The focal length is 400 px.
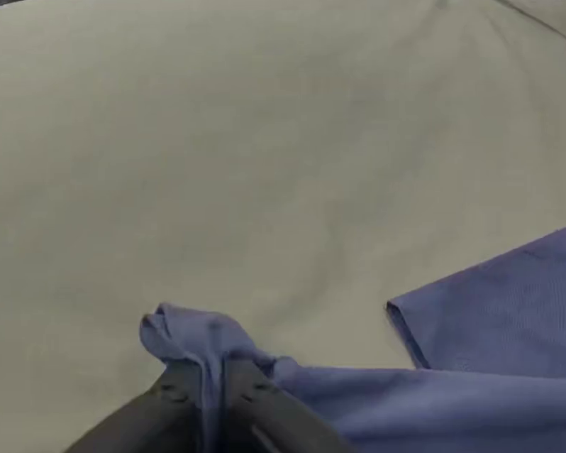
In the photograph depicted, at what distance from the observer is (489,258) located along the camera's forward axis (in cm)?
18.7

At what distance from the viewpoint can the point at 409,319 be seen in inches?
6.40

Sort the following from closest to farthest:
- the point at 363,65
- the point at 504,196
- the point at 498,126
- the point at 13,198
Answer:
1. the point at 13,198
2. the point at 504,196
3. the point at 498,126
4. the point at 363,65

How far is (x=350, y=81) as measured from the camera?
0.981ft

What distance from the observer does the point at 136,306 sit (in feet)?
0.51

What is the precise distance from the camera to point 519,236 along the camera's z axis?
19.9cm

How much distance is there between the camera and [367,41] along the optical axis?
1.188 feet

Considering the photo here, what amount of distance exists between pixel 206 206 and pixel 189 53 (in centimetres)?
19.0

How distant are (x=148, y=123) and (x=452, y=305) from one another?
204 millimetres

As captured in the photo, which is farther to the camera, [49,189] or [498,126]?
[498,126]

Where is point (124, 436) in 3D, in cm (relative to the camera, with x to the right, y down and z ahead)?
(-3.0, 4.4, 7.2)

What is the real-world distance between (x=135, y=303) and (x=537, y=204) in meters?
0.23

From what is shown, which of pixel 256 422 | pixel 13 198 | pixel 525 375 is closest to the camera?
pixel 256 422

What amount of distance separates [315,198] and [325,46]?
0.20 m

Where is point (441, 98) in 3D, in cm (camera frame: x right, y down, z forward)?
(12.6, -9.6, 29.3)

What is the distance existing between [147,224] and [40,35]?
0.34 metres

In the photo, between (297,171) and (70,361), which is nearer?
(70,361)

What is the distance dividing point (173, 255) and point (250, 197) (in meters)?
0.05

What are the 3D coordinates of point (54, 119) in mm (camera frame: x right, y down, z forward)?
(-157, -74, 243)

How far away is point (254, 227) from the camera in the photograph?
0.19 m

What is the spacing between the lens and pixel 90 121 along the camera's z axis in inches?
9.55

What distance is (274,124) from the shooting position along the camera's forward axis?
0.820 ft
